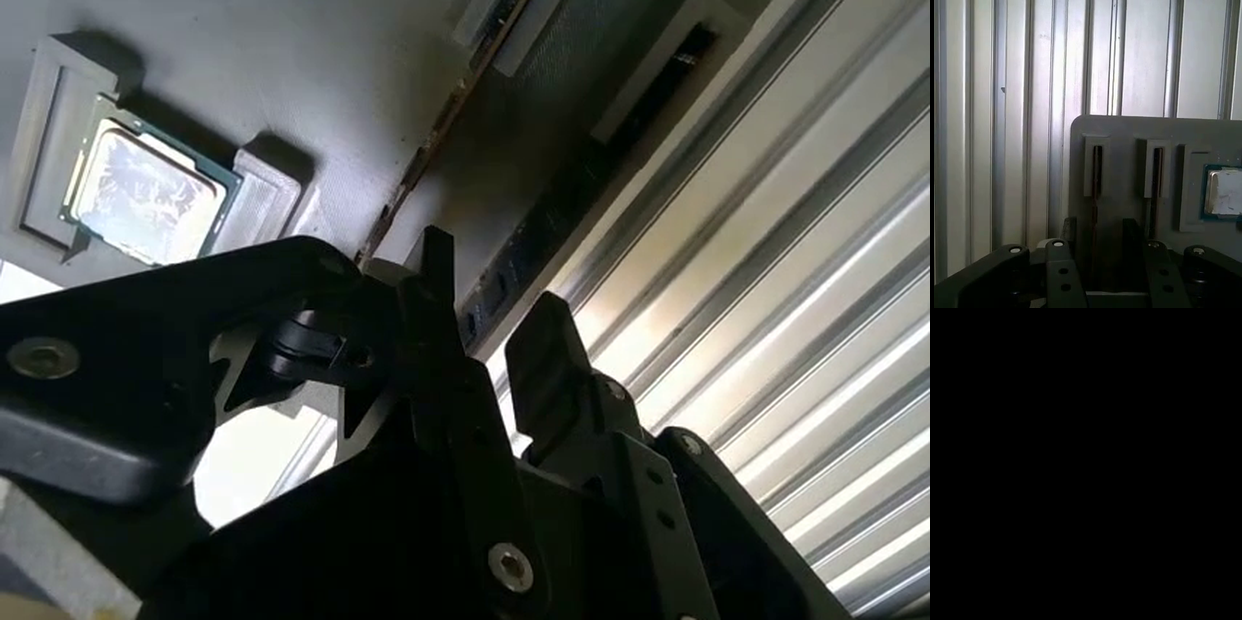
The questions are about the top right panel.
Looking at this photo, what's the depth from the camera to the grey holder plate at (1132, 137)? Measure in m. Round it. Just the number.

0.17

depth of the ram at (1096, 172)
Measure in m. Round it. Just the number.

0.15

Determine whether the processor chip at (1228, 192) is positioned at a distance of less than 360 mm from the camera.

Yes.

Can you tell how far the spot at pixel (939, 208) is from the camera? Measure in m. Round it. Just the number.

0.17

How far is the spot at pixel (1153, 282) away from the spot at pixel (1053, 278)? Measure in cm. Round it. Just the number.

3

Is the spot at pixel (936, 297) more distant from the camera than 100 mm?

No.

